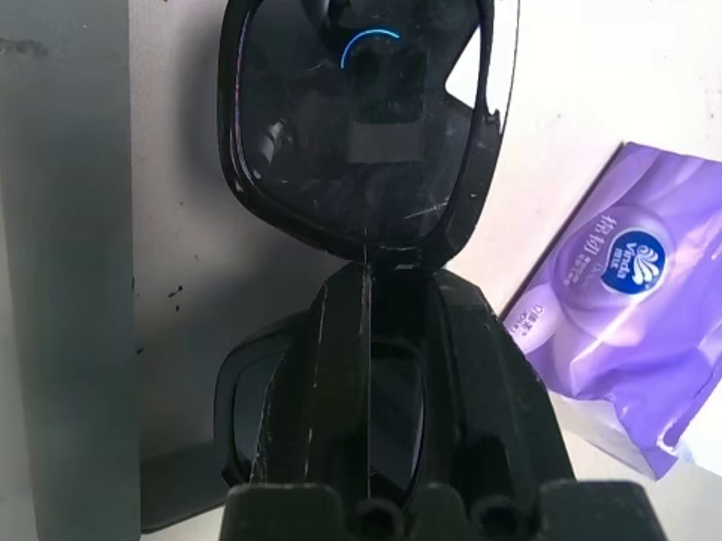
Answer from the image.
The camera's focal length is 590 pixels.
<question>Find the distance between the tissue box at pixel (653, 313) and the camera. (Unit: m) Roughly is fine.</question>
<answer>0.23m.</answer>
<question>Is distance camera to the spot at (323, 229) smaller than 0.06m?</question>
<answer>No.</answer>
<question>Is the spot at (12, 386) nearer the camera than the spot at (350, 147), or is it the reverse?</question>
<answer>The spot at (350, 147).</answer>
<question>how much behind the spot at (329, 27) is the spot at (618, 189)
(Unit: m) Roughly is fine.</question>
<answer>0.15m.</answer>
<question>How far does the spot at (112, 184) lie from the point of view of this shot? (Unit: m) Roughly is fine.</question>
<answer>0.11m.</answer>
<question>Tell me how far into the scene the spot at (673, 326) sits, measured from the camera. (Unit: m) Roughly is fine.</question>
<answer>0.24m.</answer>
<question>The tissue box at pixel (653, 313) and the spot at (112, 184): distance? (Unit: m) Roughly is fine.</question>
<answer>0.20m.</answer>
